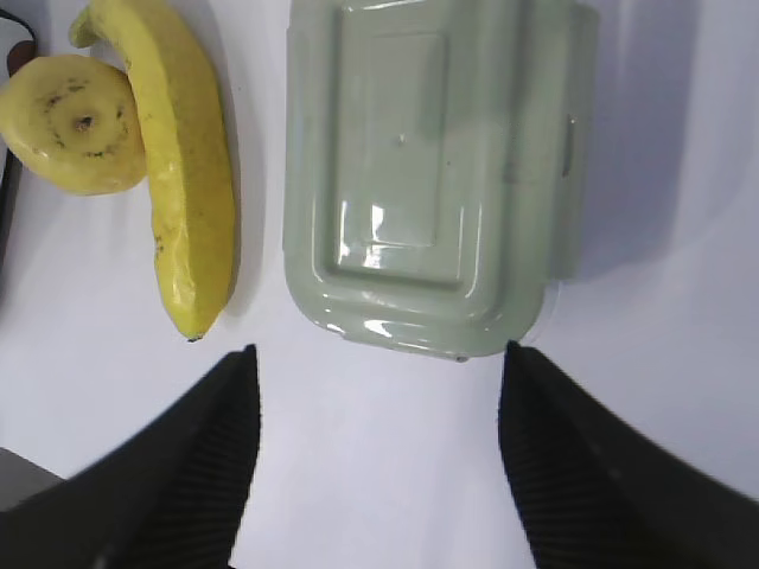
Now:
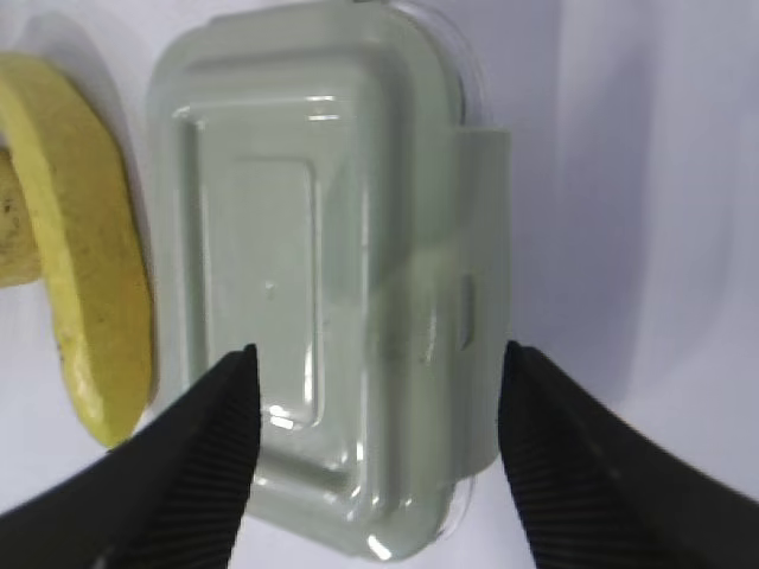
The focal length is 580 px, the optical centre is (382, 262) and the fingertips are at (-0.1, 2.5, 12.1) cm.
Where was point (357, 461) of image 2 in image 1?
[472, 268]
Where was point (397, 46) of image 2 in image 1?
out of view
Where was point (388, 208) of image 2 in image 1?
[512, 62]
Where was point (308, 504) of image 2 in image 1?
[423, 312]
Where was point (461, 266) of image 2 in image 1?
[565, 111]
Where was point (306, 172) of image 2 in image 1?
[440, 40]
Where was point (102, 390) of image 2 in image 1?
[195, 277]
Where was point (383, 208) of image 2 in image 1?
[509, 62]
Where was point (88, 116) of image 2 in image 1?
[195, 45]
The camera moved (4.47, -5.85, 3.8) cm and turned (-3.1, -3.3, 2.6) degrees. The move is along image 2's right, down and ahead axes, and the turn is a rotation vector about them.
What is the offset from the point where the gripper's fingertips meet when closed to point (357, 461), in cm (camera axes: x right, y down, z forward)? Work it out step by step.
Match in image 1: (472, 268)
Lens distortion: small
Without the rotation = (472, 268) rotated by (3.1, 3.3, -2.6) degrees = (506, 232)
Shift in y = 232 - 461 = -229 px
Pixels from centre = 232 - 262 = -30 px
Depth = (focal length * move down - pixels from centre * move ahead) / shift = (580 * (-5.85) - (-30) * 3.8) / (-229) = (-3393 - (-114)) / (-229) = -3279 / (-229) = 14.3 cm
Right of the camera = (x - centre x) * depth / focal length = (357 - 382) * 14.3 / 580 = -0.6 cm
Down from the camera = (y - centre y) * depth / focal length = (461 - 262) * 14.3 / 580 = 4.9 cm
From the fingertips = (right, down, depth) - fingertips = (-0.6, 4.9, 14.3) - (-0.1, 2.5, 12.1) = (-0.5, 2.4, 2.2) cm
If I closed now, would that point be between the fingertips? no
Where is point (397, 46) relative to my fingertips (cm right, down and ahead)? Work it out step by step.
Match in image 1: out of view, so can't triangulate
Depth by eye ~ 13.1 cm
Right of the camera = (x - centre x) * depth / focal length = (397 - 382) * 13.1 / 580 = 0.3 cm
Down from the camera = (y - centre y) * depth / focal length = (46 - 262) * 13.1 / 580 = -4.9 cm
From the fingertips = (right, down, depth) - fingertips = (0.3, -4.9, 13.1) - (-0.1, 2.5, 12.1) = (0.4, -7.4, 1.0) cm
If I closed now, would that point be between the fingertips? no
